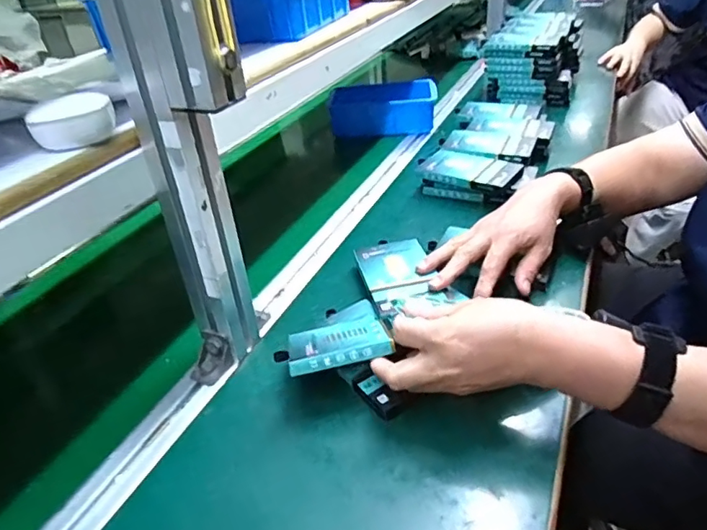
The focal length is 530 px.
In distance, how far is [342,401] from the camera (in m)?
0.47

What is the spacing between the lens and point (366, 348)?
44.5cm

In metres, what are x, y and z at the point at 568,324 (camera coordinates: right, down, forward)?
(0.159, 0.044, 0.390)

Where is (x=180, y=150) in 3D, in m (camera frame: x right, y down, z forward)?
(-0.131, -0.087, 0.407)

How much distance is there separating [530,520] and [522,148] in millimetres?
582

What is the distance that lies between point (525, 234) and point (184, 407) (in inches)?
14.97

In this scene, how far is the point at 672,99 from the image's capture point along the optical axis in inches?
59.74

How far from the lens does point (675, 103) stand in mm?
1509

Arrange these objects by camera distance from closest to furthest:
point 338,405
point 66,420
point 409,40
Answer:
point 338,405 < point 66,420 < point 409,40

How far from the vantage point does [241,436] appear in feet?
1.50

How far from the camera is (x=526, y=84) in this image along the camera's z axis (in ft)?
3.50

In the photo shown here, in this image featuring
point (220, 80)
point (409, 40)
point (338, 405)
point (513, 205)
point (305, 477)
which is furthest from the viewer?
point (409, 40)

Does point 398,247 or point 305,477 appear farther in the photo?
point 398,247

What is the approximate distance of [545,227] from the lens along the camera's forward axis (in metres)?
0.57

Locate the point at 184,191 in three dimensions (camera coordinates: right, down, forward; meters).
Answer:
(-0.134, -0.058, 0.426)

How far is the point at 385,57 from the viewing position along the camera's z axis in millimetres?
1629

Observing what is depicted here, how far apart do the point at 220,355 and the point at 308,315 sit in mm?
107

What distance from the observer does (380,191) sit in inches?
32.31

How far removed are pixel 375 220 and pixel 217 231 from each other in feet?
1.07

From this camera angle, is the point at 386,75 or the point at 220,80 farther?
the point at 386,75

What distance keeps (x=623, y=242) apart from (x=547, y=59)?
33.82 inches

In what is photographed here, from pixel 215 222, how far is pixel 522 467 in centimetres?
31.6
